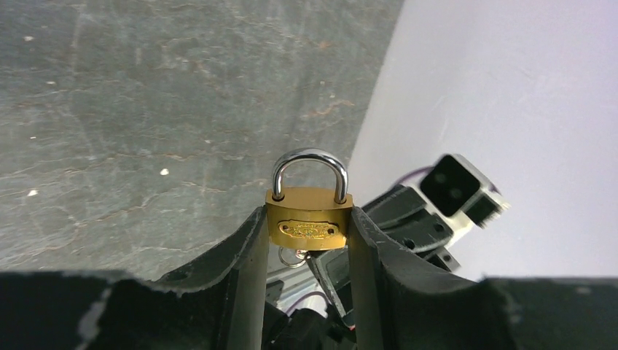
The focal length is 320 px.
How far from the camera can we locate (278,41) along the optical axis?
0.37 m

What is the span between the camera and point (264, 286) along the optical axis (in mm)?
114

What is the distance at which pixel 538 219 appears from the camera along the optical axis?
0.59m

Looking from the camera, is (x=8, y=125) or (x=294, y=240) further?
(x=8, y=125)

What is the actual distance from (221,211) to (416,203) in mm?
234

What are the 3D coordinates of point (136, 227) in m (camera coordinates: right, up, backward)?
(-0.160, -0.046, -0.283)

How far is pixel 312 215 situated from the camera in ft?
0.42

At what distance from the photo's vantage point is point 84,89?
213 millimetres

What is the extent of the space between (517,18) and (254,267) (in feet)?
2.52

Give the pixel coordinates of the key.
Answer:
(291, 257)

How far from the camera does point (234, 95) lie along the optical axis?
0.34 m

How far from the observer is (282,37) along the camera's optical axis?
0.37 meters

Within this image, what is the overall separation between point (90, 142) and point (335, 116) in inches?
15.85

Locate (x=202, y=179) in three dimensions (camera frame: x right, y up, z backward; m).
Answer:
(-0.119, -0.003, -0.334)

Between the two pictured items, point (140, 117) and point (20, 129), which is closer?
point (20, 129)

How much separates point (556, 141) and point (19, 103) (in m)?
0.75

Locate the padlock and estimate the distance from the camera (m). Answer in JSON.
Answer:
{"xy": [309, 224], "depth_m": 0.130}

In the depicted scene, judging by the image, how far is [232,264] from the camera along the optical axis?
8.3 cm

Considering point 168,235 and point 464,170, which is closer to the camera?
point 464,170
